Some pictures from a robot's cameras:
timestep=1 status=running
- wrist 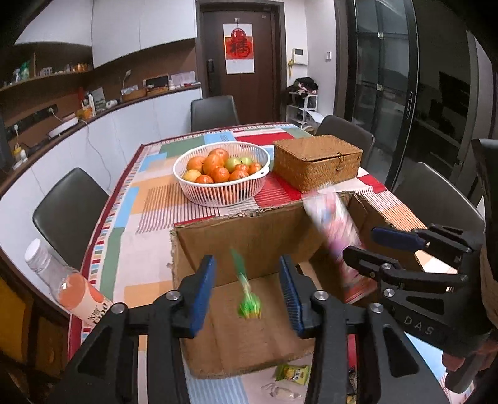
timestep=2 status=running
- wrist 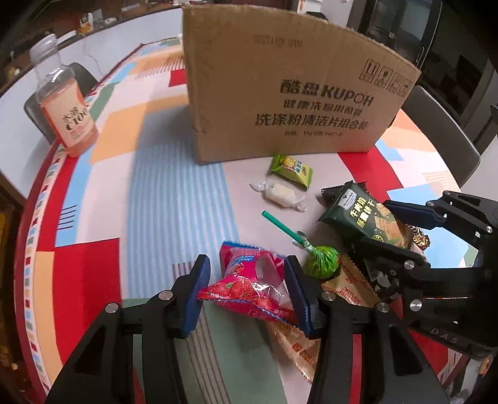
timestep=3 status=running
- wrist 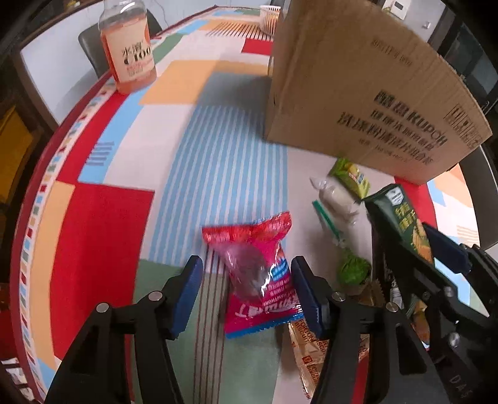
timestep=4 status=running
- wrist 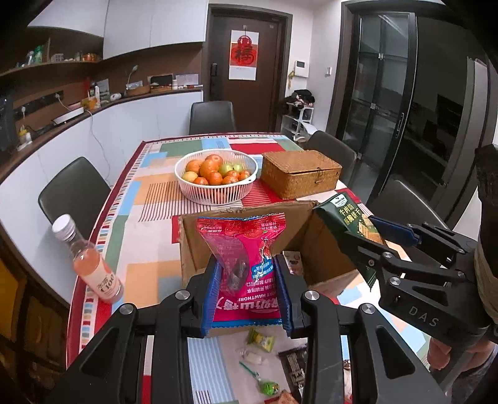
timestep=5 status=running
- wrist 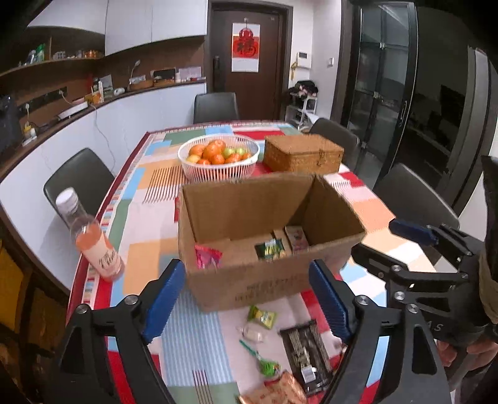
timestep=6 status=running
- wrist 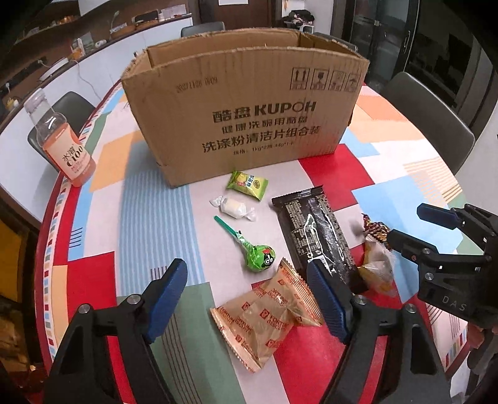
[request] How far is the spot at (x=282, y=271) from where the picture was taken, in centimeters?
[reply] 15.3
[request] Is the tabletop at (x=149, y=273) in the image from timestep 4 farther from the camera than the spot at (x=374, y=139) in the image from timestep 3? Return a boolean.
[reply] True
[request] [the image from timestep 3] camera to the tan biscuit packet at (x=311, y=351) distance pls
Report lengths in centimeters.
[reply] 9.3
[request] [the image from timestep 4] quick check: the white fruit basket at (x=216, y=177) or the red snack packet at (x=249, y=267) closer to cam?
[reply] red snack packet
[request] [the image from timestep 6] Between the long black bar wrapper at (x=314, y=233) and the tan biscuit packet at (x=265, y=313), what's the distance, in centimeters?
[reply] 8.9
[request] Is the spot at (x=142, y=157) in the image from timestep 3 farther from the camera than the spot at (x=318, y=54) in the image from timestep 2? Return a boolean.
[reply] True
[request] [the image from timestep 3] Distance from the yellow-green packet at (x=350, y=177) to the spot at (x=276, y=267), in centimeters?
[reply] 10.8
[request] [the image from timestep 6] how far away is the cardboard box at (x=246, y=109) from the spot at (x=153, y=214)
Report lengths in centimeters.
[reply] 15.4
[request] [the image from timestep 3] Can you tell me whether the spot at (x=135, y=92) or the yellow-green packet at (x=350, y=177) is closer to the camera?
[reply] yellow-green packet at (x=350, y=177)
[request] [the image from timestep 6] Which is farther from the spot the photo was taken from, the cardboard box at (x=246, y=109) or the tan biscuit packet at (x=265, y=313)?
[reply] cardboard box
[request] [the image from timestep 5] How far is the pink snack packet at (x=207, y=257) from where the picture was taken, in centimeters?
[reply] 31.1
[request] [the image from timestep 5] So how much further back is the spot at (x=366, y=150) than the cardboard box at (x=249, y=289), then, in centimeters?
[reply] 122.6
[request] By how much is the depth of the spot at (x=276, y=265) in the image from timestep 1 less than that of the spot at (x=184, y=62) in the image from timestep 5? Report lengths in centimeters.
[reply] 119.4
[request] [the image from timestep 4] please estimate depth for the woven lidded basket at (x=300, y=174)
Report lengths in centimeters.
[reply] 53.0
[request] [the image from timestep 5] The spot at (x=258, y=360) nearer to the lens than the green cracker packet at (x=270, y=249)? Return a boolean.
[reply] True
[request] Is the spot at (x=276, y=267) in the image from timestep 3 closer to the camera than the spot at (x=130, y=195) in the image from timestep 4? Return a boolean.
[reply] True
